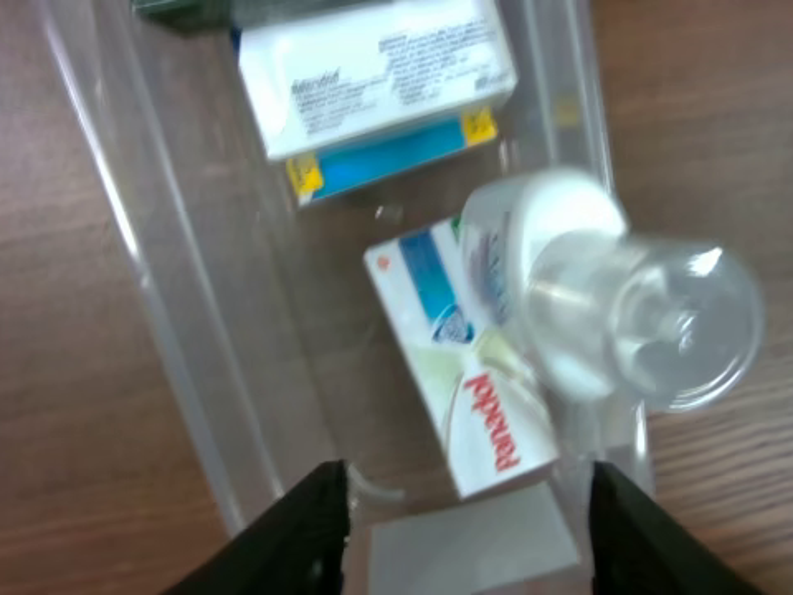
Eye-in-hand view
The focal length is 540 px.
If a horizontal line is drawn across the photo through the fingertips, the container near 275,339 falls above it.
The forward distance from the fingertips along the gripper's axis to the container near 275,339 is 14.7 centimetres.
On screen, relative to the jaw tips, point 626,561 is lower.
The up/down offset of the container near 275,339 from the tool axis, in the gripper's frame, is 5.6 centimetres down.
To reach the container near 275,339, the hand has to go left.
